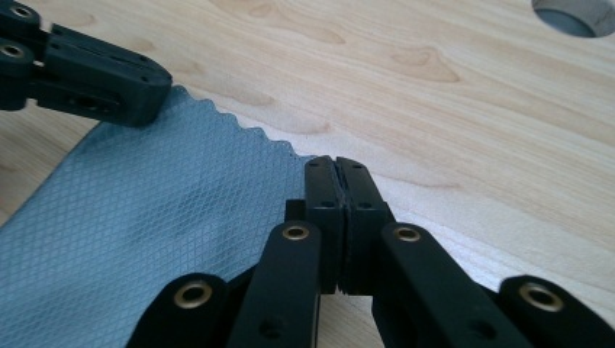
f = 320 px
What's the distance from my viewpoint to the cloth near (145, 210)?
Answer:
Maybe 11.4 centimeters.
Please report the distance between the lens and the spot at pixel (248, 65).
Answer:
Around 17.7 centimeters.
Quick check: how far is the cloth near (145, 210) from the spot at pixel (248, 65)?
Answer:
About 10.1 centimeters, straight-line.
Along the viewing direction, how far away is the spot at pixel (232, 144)?
Answer:
About 12.9 centimeters.
